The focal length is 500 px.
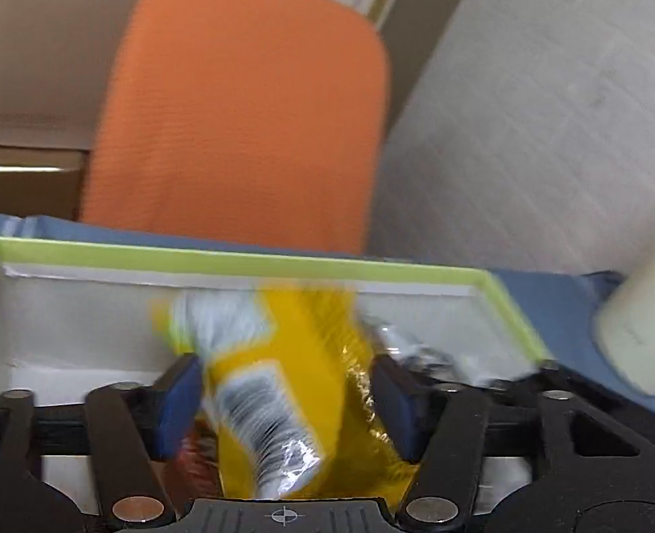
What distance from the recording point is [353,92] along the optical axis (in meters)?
0.617

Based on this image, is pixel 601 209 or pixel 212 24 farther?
pixel 601 209

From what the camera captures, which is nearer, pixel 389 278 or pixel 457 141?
pixel 389 278

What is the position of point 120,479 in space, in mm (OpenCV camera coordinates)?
(-31, 33, 66)

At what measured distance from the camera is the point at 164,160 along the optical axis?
538 mm

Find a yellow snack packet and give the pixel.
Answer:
[281, 363]

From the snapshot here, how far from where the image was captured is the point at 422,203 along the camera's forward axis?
0.992m

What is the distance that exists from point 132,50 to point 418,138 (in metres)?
0.670

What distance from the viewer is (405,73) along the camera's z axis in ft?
3.308

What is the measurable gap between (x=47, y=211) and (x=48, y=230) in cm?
38.6

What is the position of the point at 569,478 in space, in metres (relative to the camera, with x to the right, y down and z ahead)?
(0.039, 0.033, 0.067)

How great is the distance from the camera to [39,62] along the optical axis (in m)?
0.519

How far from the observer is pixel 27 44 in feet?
1.631

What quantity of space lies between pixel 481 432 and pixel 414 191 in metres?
0.961

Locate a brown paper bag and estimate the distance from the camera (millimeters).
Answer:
(13, 9), 460 millimeters

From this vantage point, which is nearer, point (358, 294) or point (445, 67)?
point (358, 294)

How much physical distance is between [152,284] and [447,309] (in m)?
0.184

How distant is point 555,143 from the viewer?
71.9cm

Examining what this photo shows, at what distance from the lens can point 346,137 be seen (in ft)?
2.081
